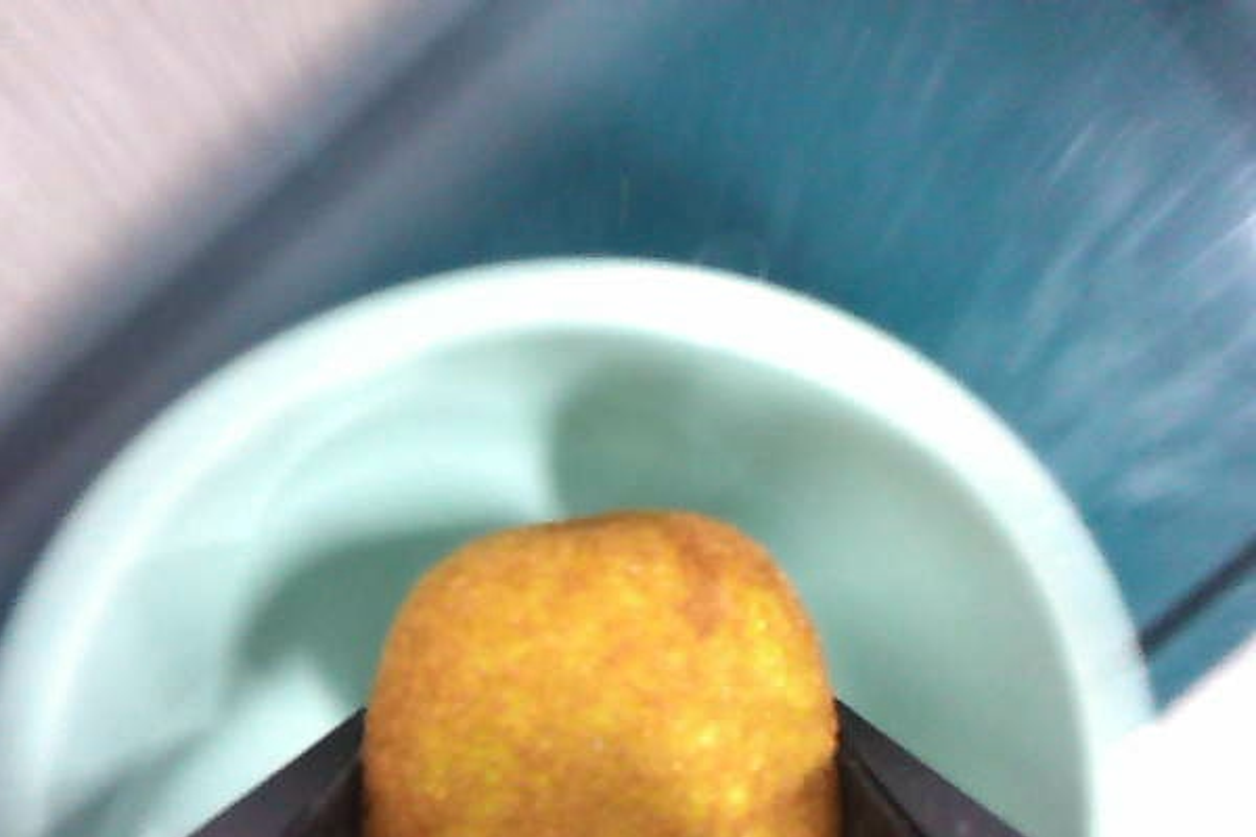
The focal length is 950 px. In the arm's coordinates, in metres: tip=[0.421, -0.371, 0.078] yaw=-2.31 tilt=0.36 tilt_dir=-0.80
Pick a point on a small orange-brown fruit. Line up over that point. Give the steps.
Small orange-brown fruit: at (606, 764)
Spot straight below the gripper: (609, 731)
Error right in the picture ≈ -0.001 m
Error up in the picture ≈ 0.003 m
Picture right, in the arm's axes = (cos(yaw), sin(yaw)) = (cos(-2.31), sin(-2.31)) = (-0.674, -0.739)
Picture up, in the arm's axes = (-sin(yaw), cos(yaw)) = (0.739, -0.674)
Move = error right · picture right + error up · picture up = -0.001 · (-0.674, -0.739) + 0.003 · (0.739, -0.674) = (0.003, -0.001) m
Goal = tip + move = (0.421, -0.371) + (0.003, -0.001) = (0.424, -0.372) m
Distance to move = √(0.003² + (-0.001)²) = 0.003 m
Already lined up (within 0.02 m)? 0.003 < 0.02, so yes
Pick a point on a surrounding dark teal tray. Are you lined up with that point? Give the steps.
Surrounding dark teal tray: at (1089, 233)
Spot straight below the gripper: (609, 731)
Error right in the picture ≈ 0.082 m
Error up in the picture ≈ 0.075 m
Picture right, in the arm's axes = (cos(yaw), sin(yaw)) = (cos(-2.31), sin(-2.31)) = (-0.674, -0.739)
Picture up, in the arm's axes = (-sin(yaw), cos(yaw)) = (0.739, -0.674)
Move = error right · picture right + error up · picture up = 0.082 · (-0.674, -0.739) + 0.075 · (0.739, -0.674) = (0.000, -0.111) m
Goal = tip + move = (0.421, -0.371) + (0.000, -0.111) = (0.421, -0.482) m
Distance to move = √(0.000² + (-0.111)²) = 0.111 m
Lined up (within 0.02 m)? 0.111 ≥ 0.02, so no
